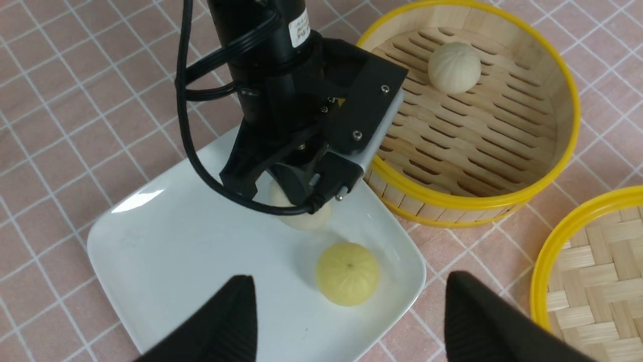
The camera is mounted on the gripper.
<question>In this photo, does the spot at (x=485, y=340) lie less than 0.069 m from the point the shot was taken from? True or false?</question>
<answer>False</answer>
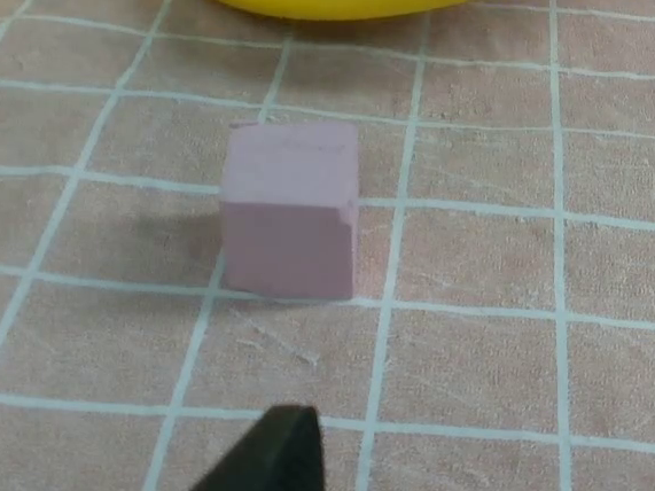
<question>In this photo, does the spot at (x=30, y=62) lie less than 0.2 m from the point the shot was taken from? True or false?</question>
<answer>False</answer>
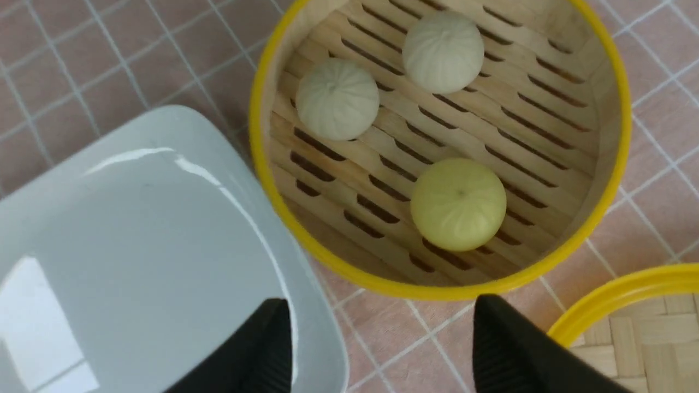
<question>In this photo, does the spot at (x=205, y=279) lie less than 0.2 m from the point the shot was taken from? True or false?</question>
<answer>False</answer>
